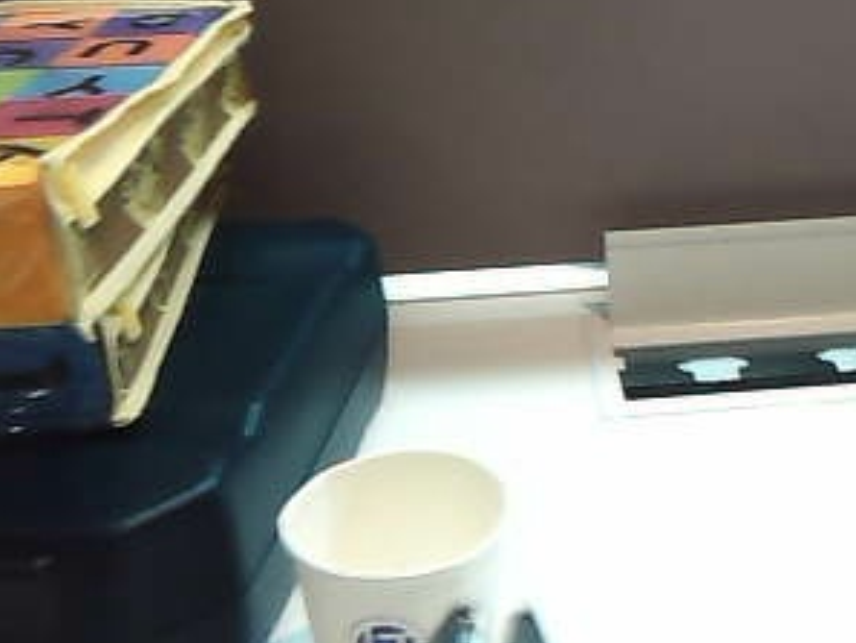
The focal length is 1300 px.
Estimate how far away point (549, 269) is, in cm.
78.4
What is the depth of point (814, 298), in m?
0.75
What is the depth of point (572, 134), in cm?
75.2
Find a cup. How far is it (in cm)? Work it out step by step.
Pixel: (393, 586)
Edges: (307, 614), (498, 558)
Size in pixels = √((498 − 307)² + (614 − 558)²) = 199 px
Physical size ≈ 6.3 cm
Distance = focal length × physical size / size in pixels = 1300 × 6.3 / 199 = 41.2 cm
